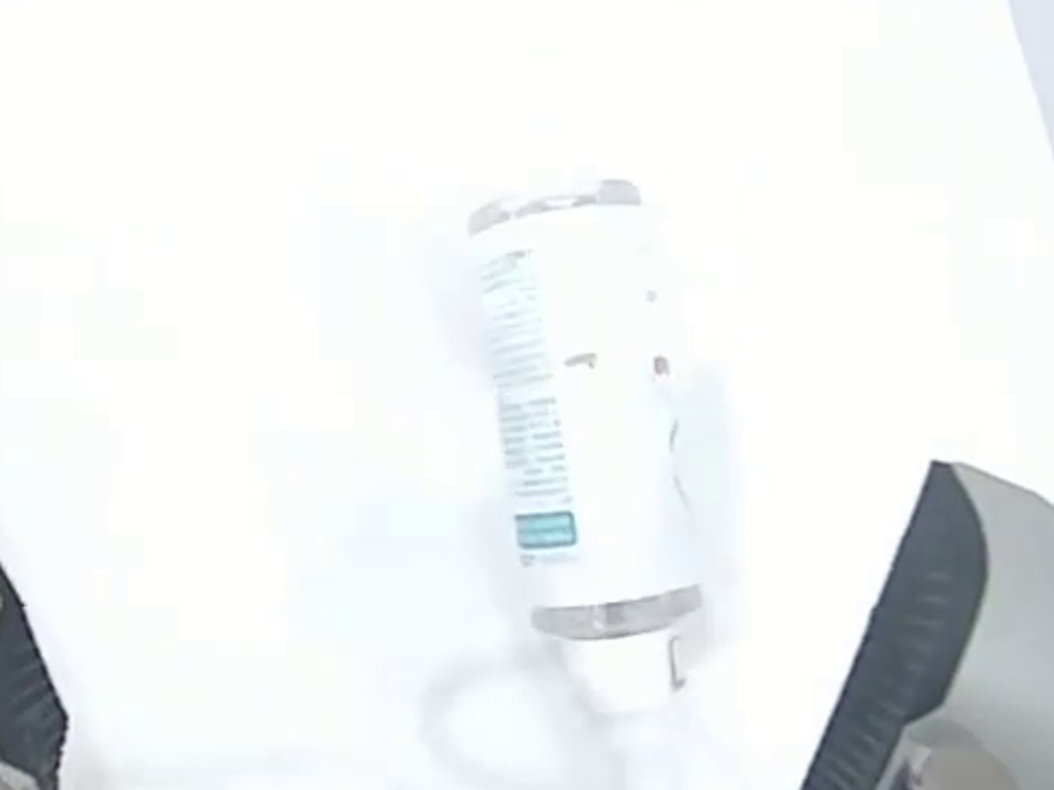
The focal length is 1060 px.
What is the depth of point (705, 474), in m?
0.255
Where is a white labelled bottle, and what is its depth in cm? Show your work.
Pixel: (572, 293)
Opposite edges: (556, 191), (629, 710)
Span in the image = √((629 − 556)² + (710 − 191)²) = 524 px
True span ≈ 11.2 cm
Distance = focal length × true span / span in the image = 1060 × 11.2 / 524 = 22.7 cm
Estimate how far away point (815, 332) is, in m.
0.248
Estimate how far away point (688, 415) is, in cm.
25.4
